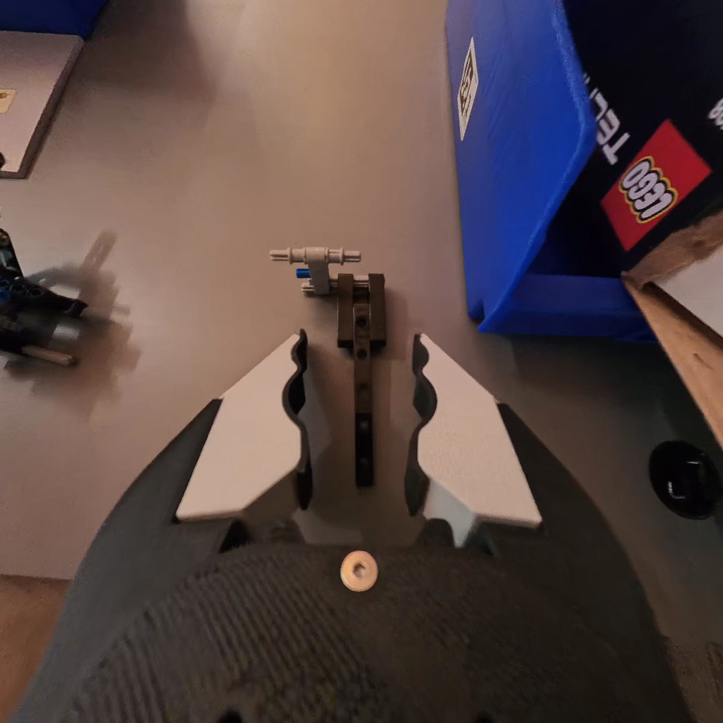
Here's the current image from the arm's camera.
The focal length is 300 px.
Depth-wise, of pixel (179, 440) and pixel (20, 684), the nearer is pixel (179, 440).
Depth-wise, of pixel (619, 63) and pixel (73, 255), the nearer is pixel (619, 63).
Depth-wise, of pixel (497, 1) and pixel (154, 266), the nearer is pixel (497, 1).
The estimated distance from pixel (20, 684) to pixel (619, 63) is 37 cm.
From the lens, pixel (705, 497) is about 14 cm away.
The 3D distance between pixel (154, 266) and pixel (73, 255) comes to 5 cm.
The segment joining pixel (705, 497) and pixel (497, 1) has a length of 24 cm.
